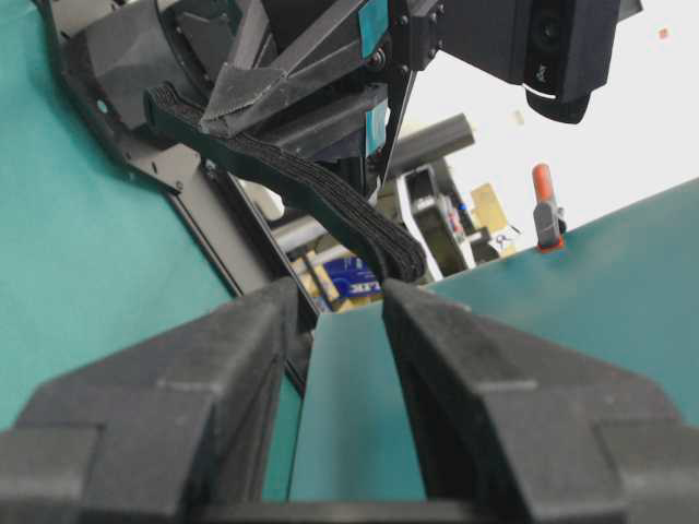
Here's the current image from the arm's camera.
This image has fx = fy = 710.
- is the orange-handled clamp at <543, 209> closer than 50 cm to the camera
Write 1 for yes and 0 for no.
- 0
